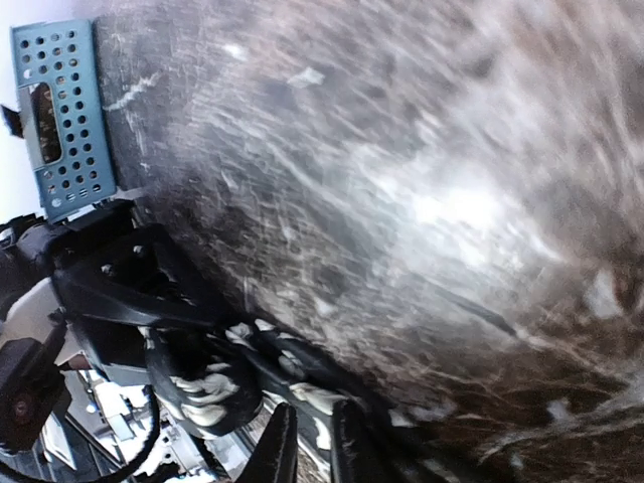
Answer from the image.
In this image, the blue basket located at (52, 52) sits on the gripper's left.
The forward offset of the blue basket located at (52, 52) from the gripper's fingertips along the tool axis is 0.219 m.
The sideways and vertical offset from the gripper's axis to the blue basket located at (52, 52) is 0.247 m to the left and 0.151 m up.
